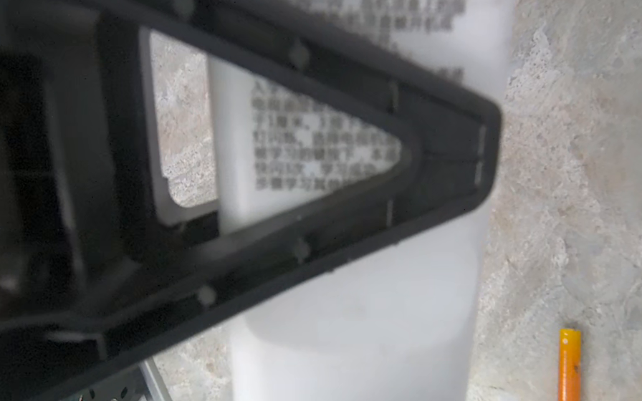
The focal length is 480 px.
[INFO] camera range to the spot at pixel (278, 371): 8.7 centimetres
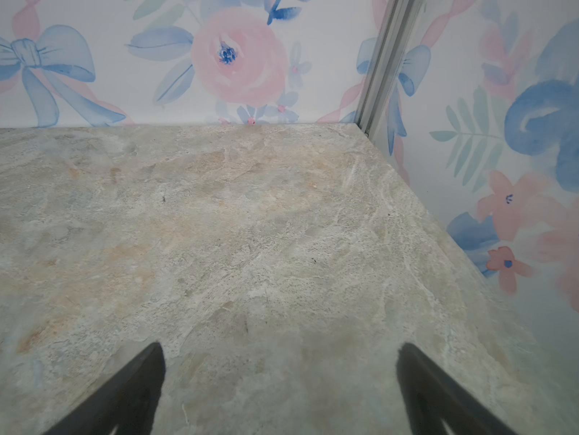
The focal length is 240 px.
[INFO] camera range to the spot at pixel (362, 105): 45.1 centimetres
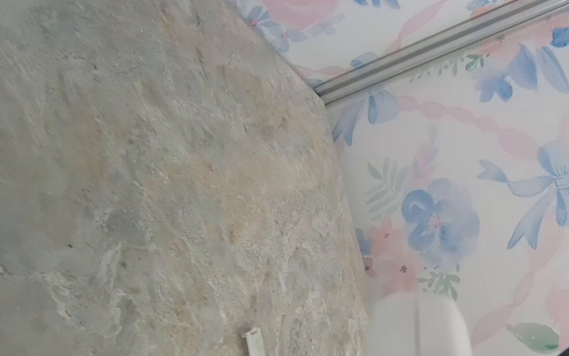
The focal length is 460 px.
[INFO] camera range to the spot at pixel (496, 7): 78.7 centimetres
